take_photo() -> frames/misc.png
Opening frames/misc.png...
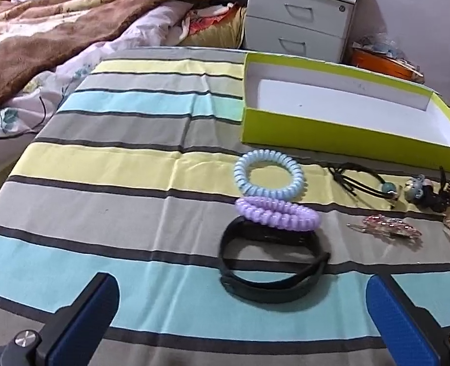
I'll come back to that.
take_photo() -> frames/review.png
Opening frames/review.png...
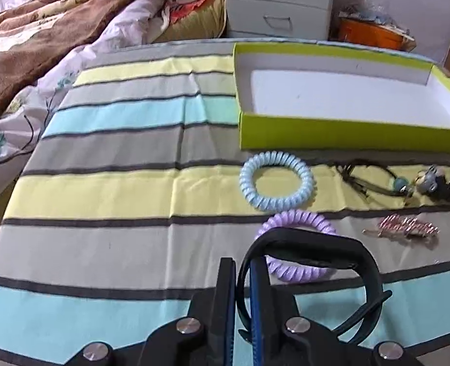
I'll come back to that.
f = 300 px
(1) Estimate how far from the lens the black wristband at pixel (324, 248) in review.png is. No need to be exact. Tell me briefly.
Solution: 12 cm from the camera.
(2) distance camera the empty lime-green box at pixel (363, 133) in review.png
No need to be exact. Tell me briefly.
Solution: 23 cm.
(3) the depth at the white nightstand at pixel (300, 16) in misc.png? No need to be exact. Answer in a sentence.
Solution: It's about 93 cm away.
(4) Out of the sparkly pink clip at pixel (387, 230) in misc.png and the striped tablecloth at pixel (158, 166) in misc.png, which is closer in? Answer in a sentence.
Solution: The sparkly pink clip is closest.
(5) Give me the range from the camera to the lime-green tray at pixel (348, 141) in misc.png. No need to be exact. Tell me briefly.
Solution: 25 cm, roughly.
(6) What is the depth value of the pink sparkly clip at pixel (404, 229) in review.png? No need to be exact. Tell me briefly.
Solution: About 18 cm from the camera.
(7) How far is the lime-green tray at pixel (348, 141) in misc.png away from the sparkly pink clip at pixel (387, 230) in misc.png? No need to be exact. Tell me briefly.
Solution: About 9 cm, straight-line.
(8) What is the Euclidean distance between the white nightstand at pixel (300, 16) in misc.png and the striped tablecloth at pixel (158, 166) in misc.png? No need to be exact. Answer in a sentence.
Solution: It comes to 96 cm.
